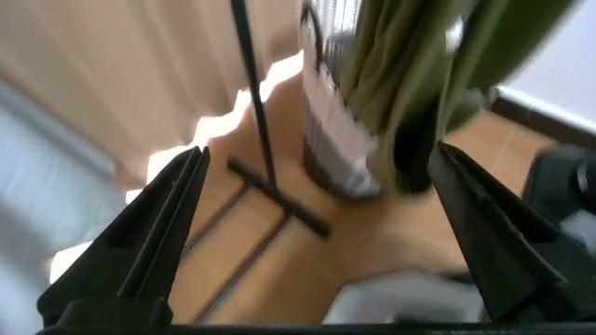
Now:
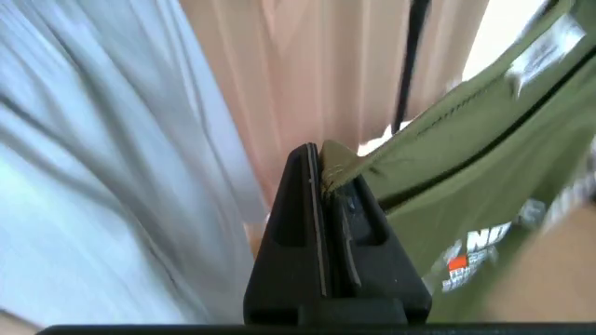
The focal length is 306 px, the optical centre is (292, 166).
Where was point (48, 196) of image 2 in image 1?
out of view
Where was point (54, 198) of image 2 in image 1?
out of view
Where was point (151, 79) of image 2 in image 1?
out of view
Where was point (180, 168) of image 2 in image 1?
out of view
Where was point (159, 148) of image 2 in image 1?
out of view
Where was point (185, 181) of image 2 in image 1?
out of view
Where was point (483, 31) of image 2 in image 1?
out of view
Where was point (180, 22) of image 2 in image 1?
out of view
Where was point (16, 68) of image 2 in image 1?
out of view
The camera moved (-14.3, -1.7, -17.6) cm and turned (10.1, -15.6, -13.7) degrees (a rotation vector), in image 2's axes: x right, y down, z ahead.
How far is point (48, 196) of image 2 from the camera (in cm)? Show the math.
Match in image 1: out of view, so can't triangulate
Depth ≈ 21.6 cm
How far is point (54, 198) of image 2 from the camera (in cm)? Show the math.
Match in image 1: out of view, so can't triangulate
Depth ≈ 22.0 cm
